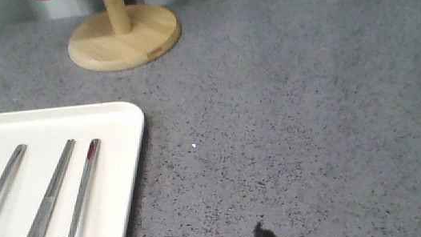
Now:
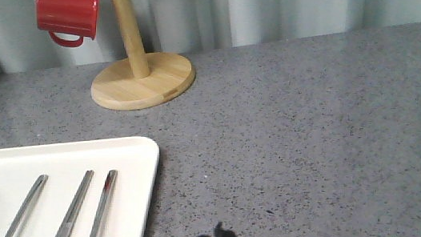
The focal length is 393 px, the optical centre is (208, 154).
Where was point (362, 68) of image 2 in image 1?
[358, 23]
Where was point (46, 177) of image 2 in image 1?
[24, 147]
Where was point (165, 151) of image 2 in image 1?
[150, 118]
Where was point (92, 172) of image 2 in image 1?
[73, 141]
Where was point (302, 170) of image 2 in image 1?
[295, 138]
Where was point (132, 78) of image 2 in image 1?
[112, 35]
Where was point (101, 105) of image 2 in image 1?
[80, 65]
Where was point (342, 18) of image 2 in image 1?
out of view
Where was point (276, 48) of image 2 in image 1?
[267, 0]
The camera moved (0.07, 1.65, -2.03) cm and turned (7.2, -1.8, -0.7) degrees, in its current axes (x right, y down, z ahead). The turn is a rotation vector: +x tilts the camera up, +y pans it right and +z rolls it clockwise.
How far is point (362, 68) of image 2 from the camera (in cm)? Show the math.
Match in image 1: (358, 23)
Lens distortion: small
Corrected for the turn = (358, 23) rotated by (-7.2, 1.8, 0.7) degrees = (368, 77)
Parallax in y = 77 - 68 = 9 px, too small to triangulate
Depth: about 51.8 cm
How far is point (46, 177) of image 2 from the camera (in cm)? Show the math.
Match in image 1: (24, 147)
Lens distortion: small
Corrected for the turn = (24, 147) rotated by (-7.2, 1.8, 0.7) degrees = (38, 194)
Parallax in y = 194 - 177 = 17 px
Pixels from centre = 194 - 154 = 40 px
Depth = (focal length * move down - pixels from centre * move ahead) / parallax = (393 * 1.65 - 40 * (-2.03)) / 17 = (648.45 - (-81.2)) / 17 = 729.65 / 17 = 42.9 cm
